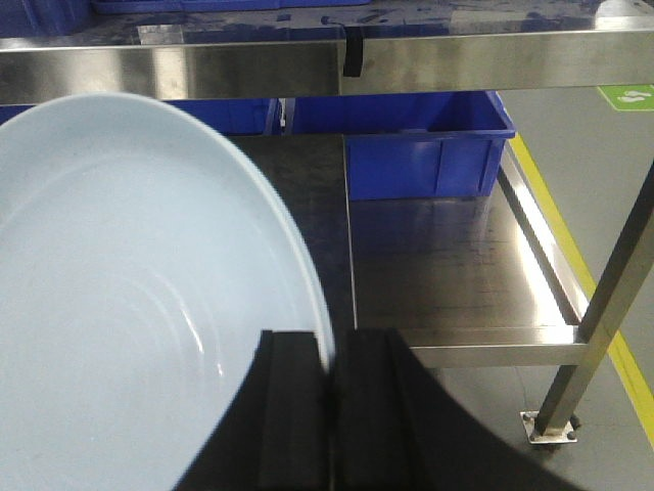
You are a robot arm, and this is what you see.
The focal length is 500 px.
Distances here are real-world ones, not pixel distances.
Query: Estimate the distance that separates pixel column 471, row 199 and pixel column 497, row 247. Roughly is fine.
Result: 177 mm
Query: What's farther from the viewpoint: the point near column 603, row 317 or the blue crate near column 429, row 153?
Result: The blue crate
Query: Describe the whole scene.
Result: A smooth, pale blue-white rounded object fills much of the left side, with a blurry dark shape beside it at the bottom. Behind them is a shiny metal table with a lower shelf holding blue plastic containers. The table stands on a grey floor marked with a yellow line.
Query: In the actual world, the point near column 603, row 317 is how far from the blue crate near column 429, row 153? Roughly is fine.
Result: 505 mm
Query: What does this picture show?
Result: A pale, rounded, plate-like object is seen close up in front of a metal table with blue plastic containers on its lower shelf.
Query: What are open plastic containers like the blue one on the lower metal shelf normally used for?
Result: Storing and carrying items
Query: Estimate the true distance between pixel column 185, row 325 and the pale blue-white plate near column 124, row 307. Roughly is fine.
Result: 22 mm
